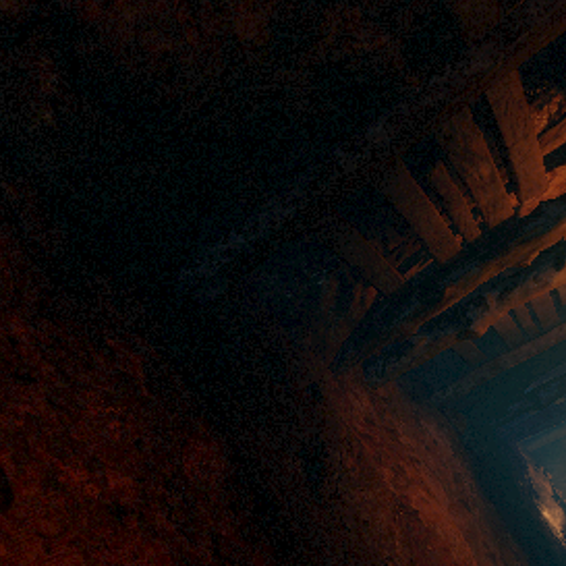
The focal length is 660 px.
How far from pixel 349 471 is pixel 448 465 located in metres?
4.10

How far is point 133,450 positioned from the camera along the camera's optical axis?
106 inches

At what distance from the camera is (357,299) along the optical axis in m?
6.35

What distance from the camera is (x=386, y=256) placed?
611 centimetres

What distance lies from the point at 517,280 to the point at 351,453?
3076mm

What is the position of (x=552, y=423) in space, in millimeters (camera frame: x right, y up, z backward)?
(6409, -3522, -16503)

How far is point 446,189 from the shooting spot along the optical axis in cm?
545

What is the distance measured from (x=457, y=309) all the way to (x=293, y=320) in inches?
89.0

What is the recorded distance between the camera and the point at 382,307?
6.75 m

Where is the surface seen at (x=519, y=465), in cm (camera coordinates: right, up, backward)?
(506, -403, -1454)

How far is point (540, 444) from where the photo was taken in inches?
794

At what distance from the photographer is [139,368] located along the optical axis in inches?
126

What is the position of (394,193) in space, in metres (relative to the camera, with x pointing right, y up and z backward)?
(0.77, 0.57, -5.16)

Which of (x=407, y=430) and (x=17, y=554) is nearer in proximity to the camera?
(x=17, y=554)

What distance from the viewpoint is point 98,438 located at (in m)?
2.57

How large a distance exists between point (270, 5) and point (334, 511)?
3.15 meters

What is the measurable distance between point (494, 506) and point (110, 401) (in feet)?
28.2

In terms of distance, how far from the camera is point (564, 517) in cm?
1651

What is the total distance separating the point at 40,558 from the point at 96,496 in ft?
1.34
